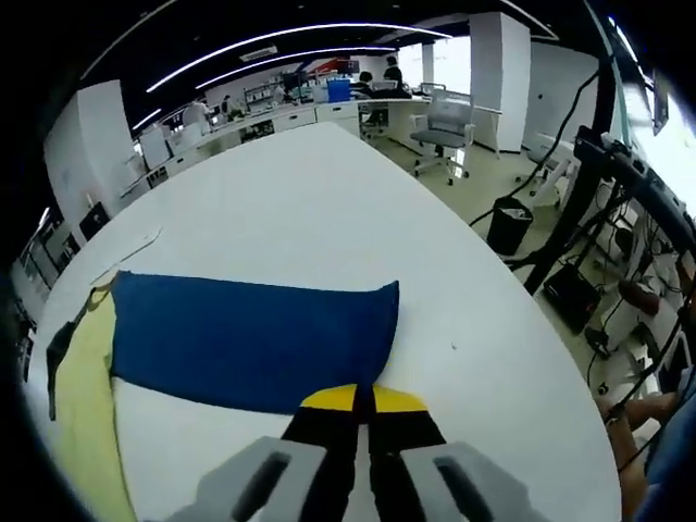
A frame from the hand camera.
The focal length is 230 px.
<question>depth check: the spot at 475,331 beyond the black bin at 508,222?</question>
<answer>no</answer>
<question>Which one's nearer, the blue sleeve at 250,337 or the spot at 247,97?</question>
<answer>the blue sleeve at 250,337</answer>
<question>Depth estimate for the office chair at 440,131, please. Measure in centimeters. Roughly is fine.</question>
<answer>roughly 192 cm</answer>
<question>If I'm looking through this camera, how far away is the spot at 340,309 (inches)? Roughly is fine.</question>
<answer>roughly 7 in</answer>
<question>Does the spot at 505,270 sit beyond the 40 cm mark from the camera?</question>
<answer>no</answer>
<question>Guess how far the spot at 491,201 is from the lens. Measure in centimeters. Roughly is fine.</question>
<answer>roughly 169 cm</answer>
